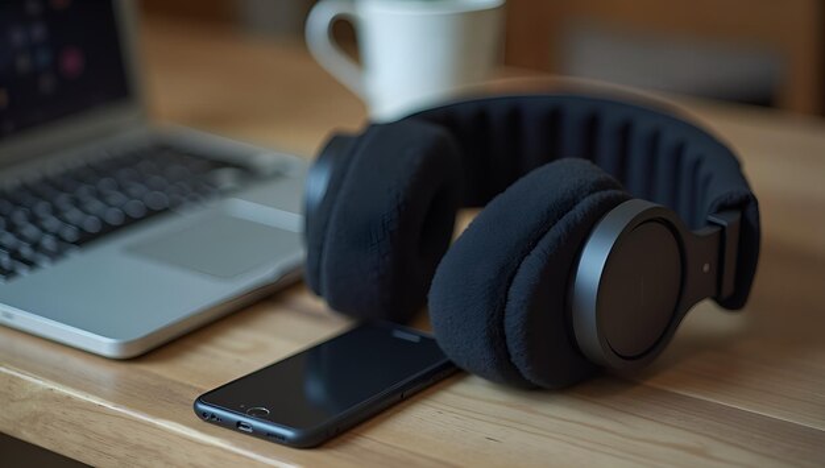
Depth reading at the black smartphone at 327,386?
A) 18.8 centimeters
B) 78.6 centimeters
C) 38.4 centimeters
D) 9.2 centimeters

B) 78.6 centimeters

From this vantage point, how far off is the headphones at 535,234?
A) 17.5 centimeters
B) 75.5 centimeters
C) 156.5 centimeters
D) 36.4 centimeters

B) 75.5 centimeters

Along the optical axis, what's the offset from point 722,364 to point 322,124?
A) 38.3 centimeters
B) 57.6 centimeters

A) 38.3 centimeters

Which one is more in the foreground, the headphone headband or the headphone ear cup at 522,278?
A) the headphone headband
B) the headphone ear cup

B) the headphone ear cup

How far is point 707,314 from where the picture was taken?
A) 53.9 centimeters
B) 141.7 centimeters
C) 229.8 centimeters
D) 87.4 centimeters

D) 87.4 centimeters

